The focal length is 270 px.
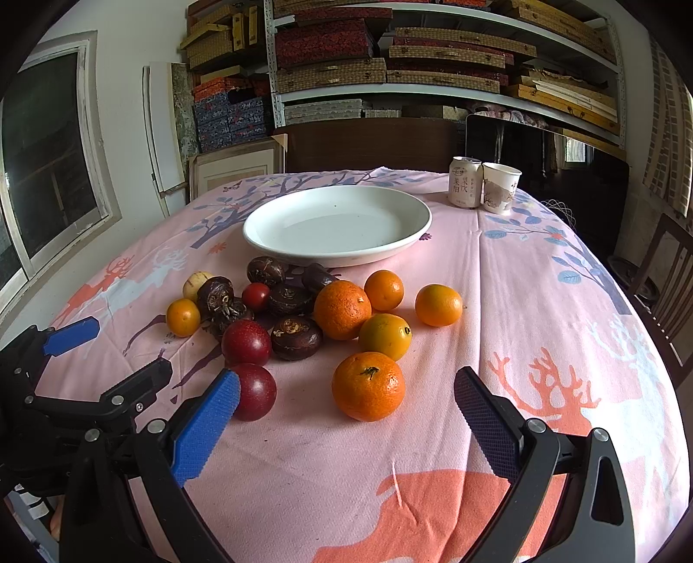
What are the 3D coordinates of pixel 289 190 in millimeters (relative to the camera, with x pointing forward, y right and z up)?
(568, -134, 240)

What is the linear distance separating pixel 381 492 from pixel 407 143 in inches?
49.48

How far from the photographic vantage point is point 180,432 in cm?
6.1

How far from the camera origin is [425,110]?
1034 mm

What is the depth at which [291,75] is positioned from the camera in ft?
3.094

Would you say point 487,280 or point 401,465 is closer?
point 401,465

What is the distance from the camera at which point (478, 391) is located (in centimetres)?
8.7

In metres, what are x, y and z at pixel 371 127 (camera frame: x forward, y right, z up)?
(1.054, 0.108, 0.774)

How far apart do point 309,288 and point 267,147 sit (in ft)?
4.058

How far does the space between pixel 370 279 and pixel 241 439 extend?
0.166 metres

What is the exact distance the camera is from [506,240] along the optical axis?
1.068 ft

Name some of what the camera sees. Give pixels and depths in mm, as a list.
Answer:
- tablecloth (542,303): 219 mm

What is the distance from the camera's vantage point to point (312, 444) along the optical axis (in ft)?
0.472

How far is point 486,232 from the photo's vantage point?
0.349 meters

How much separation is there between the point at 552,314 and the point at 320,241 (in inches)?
11.39

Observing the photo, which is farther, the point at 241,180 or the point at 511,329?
the point at 241,180

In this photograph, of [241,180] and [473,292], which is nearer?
[473,292]

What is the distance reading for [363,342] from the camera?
0.607 feet
